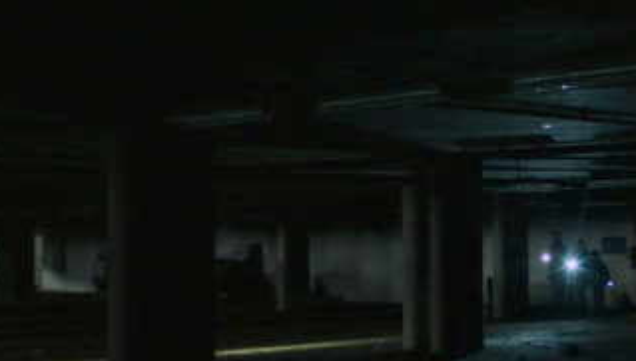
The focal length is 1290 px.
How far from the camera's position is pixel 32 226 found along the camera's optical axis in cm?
4642

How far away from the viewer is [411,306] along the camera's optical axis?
2392 centimetres

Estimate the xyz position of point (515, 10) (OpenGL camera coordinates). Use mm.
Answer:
(1259, 1081, -8195)

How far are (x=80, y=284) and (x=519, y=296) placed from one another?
29428 mm

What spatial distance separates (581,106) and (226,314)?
2567 centimetres

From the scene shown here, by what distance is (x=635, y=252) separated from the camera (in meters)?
37.2

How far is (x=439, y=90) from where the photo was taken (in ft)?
37.3

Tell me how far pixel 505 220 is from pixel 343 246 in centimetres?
1304

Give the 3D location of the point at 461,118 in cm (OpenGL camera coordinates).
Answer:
(174, 75, -1561)

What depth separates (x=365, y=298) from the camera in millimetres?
43964

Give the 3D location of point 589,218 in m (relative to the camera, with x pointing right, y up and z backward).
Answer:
(8.32, -1.16, -39.35)

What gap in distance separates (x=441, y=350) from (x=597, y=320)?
32.3 feet

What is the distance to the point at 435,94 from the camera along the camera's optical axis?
11503mm

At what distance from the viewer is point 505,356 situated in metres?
22.1

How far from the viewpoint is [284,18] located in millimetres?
8562

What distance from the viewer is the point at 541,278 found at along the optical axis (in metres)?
39.7
